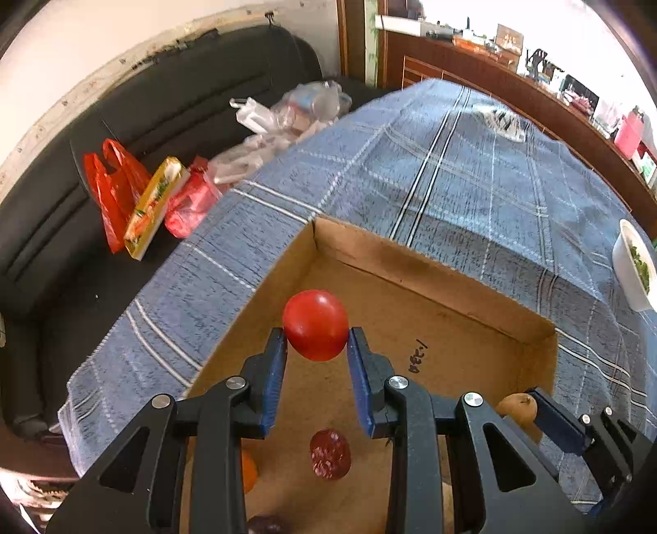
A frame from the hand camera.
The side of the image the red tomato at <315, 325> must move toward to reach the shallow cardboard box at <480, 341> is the right.
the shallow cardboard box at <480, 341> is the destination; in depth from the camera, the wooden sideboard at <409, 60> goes closer
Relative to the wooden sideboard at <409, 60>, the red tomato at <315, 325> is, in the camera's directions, 14 inches to the left, 32 inches down and 22 inches back.
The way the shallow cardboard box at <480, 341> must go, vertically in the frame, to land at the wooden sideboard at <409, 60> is up.
